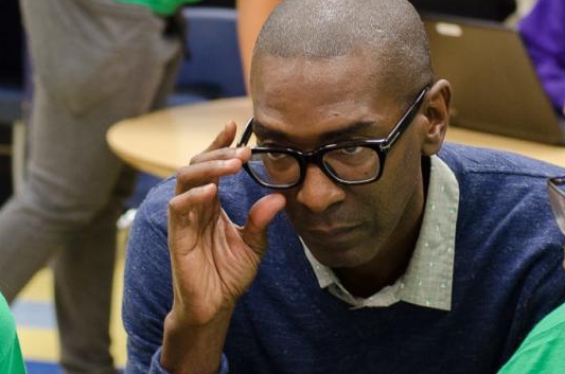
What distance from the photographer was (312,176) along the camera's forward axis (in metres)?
1.53

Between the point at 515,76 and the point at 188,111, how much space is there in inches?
29.9

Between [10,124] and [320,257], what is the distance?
11.4 ft

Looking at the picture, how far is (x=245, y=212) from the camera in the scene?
164 cm

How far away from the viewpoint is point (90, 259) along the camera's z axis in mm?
3282

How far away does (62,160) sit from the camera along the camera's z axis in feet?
10.2

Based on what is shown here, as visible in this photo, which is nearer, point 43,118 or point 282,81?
point 282,81

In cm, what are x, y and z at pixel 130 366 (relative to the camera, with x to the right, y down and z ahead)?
(-16, 19, 169)

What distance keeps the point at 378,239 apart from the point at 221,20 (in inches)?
81.0

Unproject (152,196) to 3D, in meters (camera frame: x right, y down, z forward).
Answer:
(-0.14, 0.01, 1.71)

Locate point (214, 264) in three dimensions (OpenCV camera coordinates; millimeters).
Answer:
(-67, 77, 1549)

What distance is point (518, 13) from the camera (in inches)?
174

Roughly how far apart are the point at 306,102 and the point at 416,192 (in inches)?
7.4

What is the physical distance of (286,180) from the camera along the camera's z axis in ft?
5.08

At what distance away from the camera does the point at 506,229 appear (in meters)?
1.69

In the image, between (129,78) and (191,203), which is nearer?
(191,203)

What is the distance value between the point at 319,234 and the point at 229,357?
0.21 metres

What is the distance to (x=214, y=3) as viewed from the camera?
15.8 ft

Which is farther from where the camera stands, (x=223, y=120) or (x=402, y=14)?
(x=223, y=120)

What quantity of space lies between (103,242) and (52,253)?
14 centimetres

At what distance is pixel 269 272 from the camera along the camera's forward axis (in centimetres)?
167
